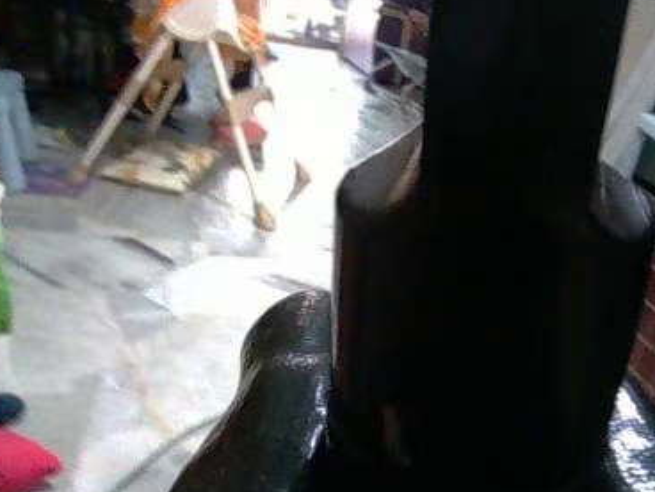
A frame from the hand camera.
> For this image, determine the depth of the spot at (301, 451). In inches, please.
2.4 in from the camera.
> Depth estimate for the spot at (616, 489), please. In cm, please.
Approximately 5.8 cm.
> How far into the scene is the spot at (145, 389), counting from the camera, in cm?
Somewhere near 143.9 cm.
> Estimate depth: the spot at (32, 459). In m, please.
1.161 m, roughly.
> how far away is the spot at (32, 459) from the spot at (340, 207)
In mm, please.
Looks like 1243 mm.
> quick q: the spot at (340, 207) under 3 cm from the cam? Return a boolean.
False
